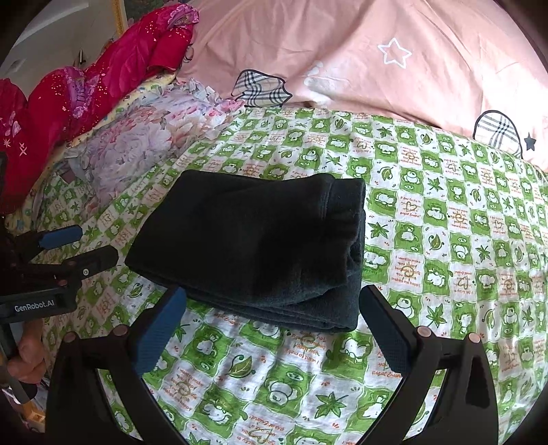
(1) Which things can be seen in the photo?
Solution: Folded dark cloth, a patterned bed cover, pink and floral fabrics, black gripper parts and part of a hand are in view.
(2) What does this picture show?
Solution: A folded piece of dark fabric lies on a bed with a patterned cover, with gripper jaws in the foreground and a hand at the left edge.
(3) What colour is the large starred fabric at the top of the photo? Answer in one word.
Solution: Pink
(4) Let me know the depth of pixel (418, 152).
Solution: Roughly 26.2 centimeters from the viewpoint.
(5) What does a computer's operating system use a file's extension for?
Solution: It helps the system identify the file's type and choose a program to open it.
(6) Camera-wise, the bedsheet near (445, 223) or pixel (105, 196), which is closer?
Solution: The bedsheet near (445, 223) is nearer.
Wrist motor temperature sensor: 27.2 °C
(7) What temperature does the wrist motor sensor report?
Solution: The wrist motor sensor reports 27.2 °C.
